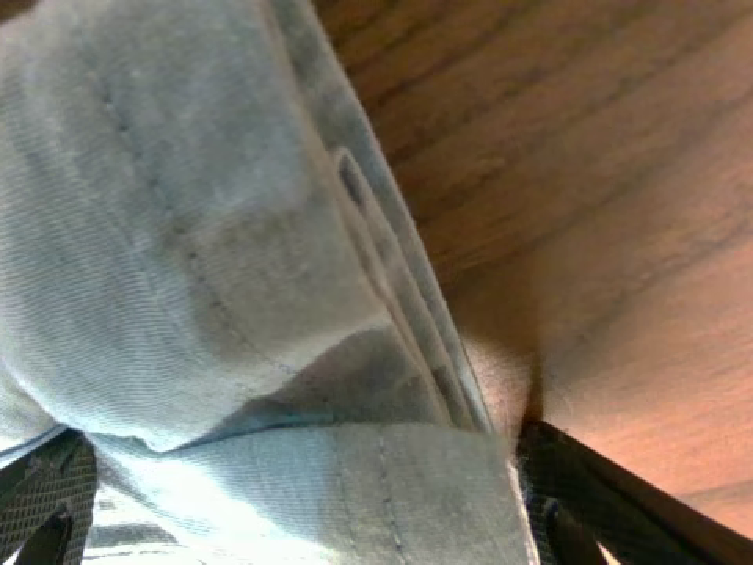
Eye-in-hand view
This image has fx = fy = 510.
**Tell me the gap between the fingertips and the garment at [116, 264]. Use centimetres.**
Roughly 5 centimetres.

